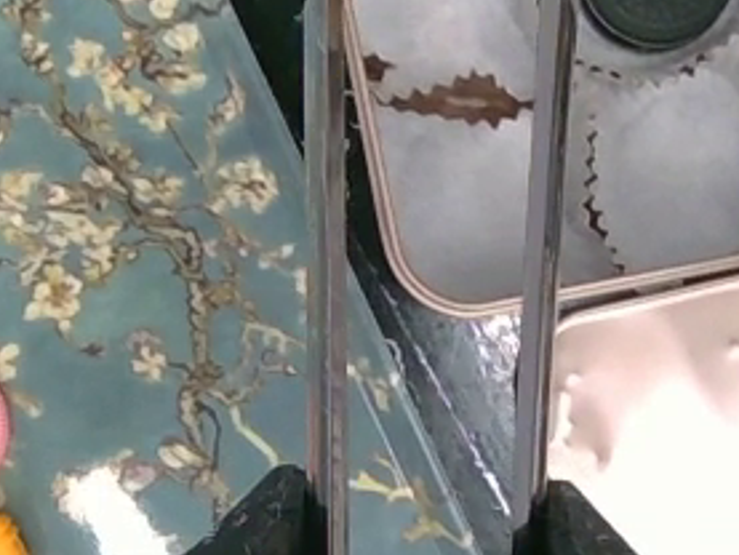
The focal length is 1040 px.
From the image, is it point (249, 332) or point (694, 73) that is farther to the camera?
point (249, 332)

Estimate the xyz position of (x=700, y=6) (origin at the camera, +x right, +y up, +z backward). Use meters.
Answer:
(0.096, 0.078, -0.301)

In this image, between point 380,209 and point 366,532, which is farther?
point 366,532

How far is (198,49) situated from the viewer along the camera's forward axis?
313mm

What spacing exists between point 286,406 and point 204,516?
0.04 m

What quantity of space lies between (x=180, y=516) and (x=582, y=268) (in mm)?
139

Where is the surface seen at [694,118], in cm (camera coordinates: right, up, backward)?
(9.1, 4.4, -29.0)

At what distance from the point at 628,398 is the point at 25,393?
0.590 ft

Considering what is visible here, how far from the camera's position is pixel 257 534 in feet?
0.37

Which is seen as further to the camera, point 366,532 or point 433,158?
point 366,532

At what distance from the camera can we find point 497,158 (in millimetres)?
287

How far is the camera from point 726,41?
0.30m

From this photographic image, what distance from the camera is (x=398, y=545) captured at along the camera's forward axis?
31.0cm

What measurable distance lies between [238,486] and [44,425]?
6.0cm

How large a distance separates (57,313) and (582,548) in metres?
0.23

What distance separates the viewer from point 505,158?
0.29m

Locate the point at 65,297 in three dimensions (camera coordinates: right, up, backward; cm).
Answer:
(-8.8, -0.6, -31.1)

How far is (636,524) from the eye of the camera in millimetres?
312

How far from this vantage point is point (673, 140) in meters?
0.29

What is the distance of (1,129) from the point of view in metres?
0.31

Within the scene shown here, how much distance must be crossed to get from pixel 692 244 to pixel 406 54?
94 millimetres
